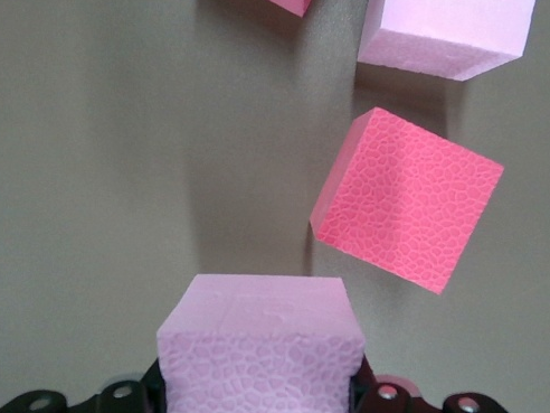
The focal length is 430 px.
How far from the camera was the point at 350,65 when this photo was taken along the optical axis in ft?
0.757

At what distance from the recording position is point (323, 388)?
0.126 metres

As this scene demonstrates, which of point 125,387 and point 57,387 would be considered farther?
point 57,387

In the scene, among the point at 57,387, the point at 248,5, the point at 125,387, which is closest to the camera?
the point at 125,387

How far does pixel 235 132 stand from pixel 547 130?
17.1 cm

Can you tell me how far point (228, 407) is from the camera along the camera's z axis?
128 mm

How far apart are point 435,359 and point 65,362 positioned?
216 millimetres

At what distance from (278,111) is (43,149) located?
131mm

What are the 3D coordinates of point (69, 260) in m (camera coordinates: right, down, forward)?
(-0.116, 0.030, 0.249)

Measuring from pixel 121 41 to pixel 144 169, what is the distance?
0.069m

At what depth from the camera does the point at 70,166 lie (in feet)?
0.795

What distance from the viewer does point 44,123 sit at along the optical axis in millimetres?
240

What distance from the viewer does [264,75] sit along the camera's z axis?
0.233 metres

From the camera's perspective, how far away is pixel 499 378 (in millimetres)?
248

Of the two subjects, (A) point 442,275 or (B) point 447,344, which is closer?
(A) point 442,275

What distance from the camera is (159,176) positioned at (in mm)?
241

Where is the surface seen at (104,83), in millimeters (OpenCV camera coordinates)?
(-92, -66, 236)
